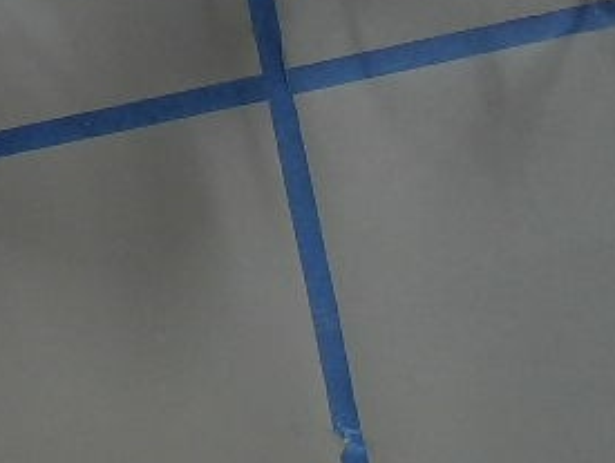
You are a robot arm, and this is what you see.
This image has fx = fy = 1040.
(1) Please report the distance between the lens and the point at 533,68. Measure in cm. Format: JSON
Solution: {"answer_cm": 38.9}
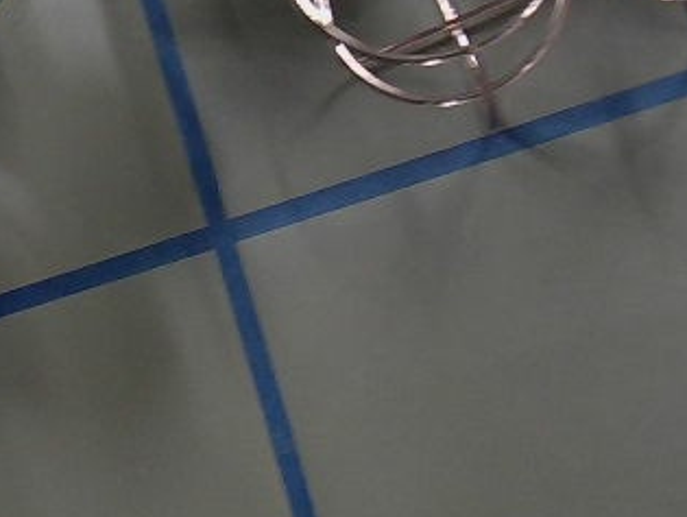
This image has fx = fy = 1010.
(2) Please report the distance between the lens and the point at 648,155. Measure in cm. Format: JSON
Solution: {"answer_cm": 38.9}
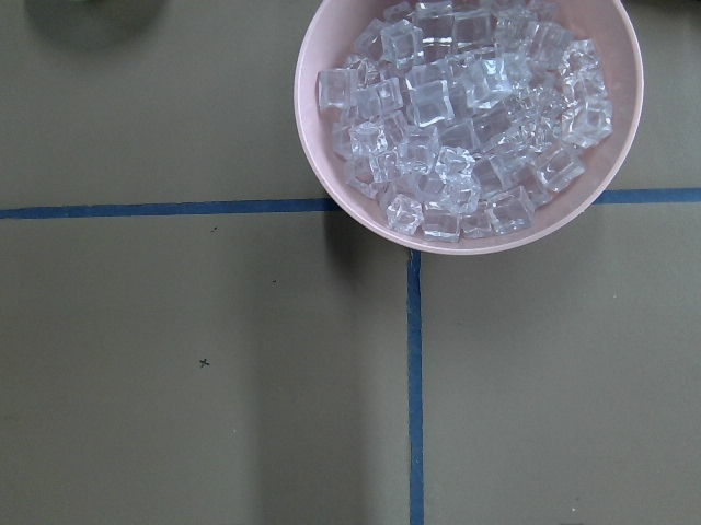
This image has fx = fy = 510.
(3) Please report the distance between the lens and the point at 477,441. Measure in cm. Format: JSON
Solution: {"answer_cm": 37.9}
